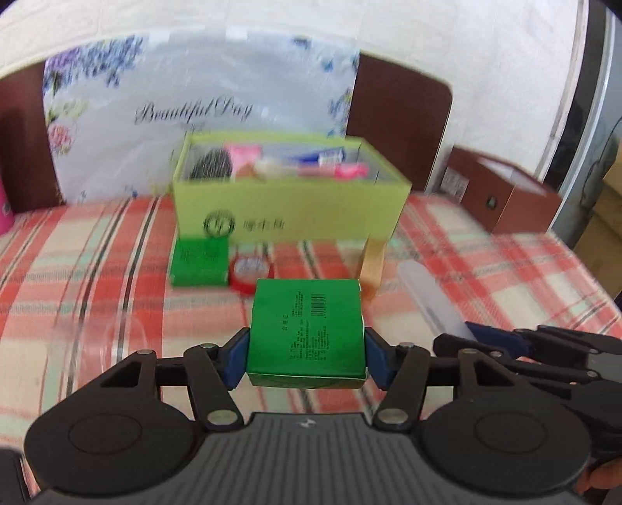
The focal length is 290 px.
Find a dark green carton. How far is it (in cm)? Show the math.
Pixel: (306, 329)
Edges: (250, 333), (364, 333)
Size in pixels = 364 − 250 = 114 px
Physical size ≈ 5.4 cm
Distance from the camera = focal length × physical size ÷ size in pixels = 290 × 5.4 ÷ 114 = 13.7 cm
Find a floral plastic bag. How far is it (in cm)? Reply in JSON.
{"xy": [202, 116], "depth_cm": 35.3}
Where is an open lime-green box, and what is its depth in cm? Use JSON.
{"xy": [287, 209], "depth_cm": 31.4}
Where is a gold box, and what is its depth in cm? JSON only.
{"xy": [373, 264], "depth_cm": 30.7}
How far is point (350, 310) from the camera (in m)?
0.141
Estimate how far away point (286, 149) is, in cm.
41.8
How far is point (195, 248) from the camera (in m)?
0.292
